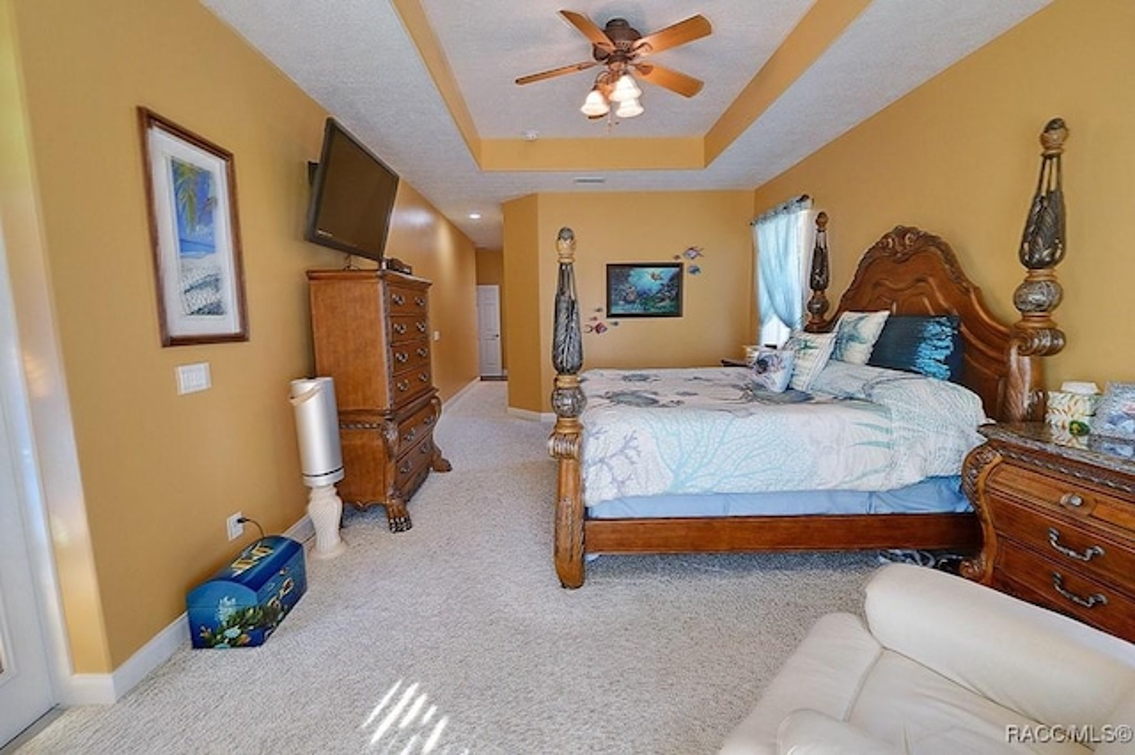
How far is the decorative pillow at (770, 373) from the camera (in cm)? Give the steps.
Endpoints: (773, 348), (773, 393)
Real span: about 27.0 cm
Apparent span = 393 - 348 = 45 px
Focal length: about 490 px
Distance from the camera = focal length * real span / apparent span = 490 * 27.0 / 45 = 294.0 cm
